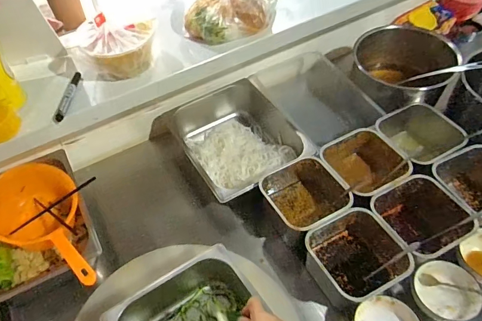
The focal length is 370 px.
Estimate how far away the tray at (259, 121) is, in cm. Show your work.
Opposite edges: (193, 166), (284, 115)
Physical size across the view ≈ 26.9 cm
Apparent size = √((284 − 193)² + (166 − 115)²) = 104 px
Distance = focal length × physical size / apparent size = 370 × 26.9 / 104 = 95.7 cm
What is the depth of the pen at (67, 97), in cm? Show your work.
Opposite edges: (78, 71), (56, 123)
Physical size across the view ≈ 11.9 cm
Apparent size = √((78 − 56)² + (123 − 71)²) = 56 px
Distance = focal length × physical size / apparent size = 370 × 11.9 / 56 = 78.6 cm
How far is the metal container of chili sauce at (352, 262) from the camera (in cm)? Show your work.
Opposite edges: (318, 286), (396, 238)
Physical size across the view ≈ 18.1 cm
Apparent size = √((396 − 318)² + (286 − 238)²) = 92 px
Distance = focal length × physical size / apparent size = 370 × 18.1 / 92 = 72.8 cm
